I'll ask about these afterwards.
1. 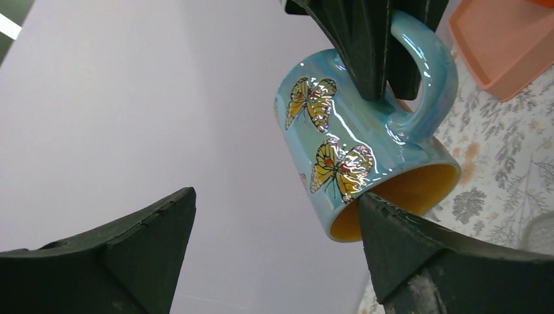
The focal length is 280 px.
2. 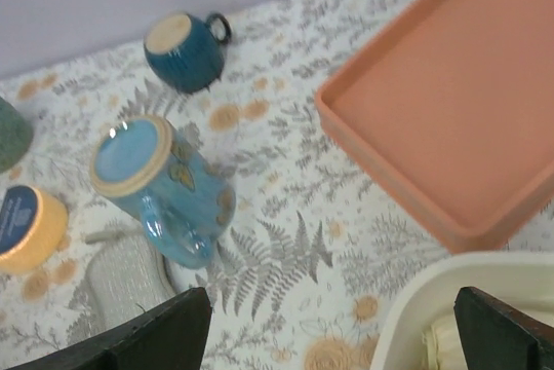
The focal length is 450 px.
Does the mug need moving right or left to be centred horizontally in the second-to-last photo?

Left.

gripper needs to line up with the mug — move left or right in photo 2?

Left.

